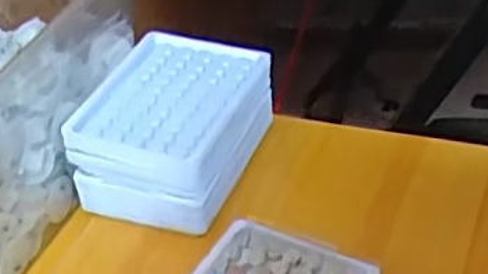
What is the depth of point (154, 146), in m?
0.507
